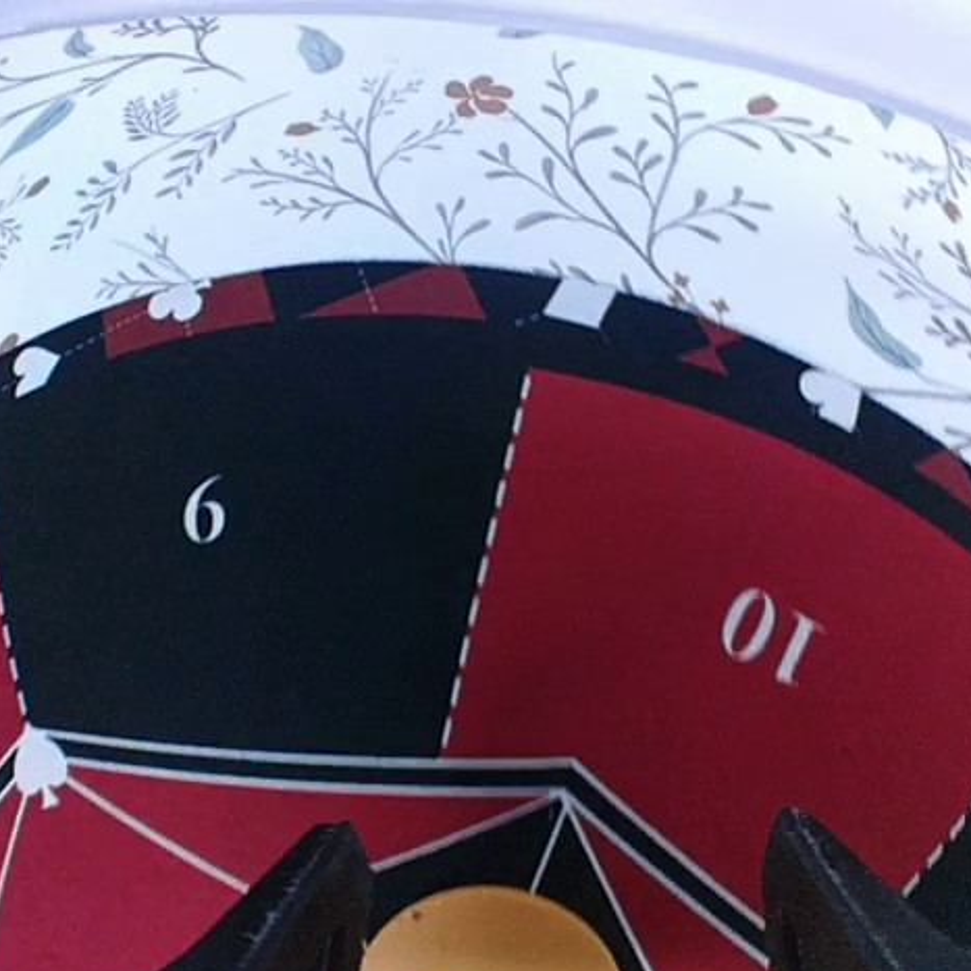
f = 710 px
the orange disc located at (487, 949) depth value:
4 inches
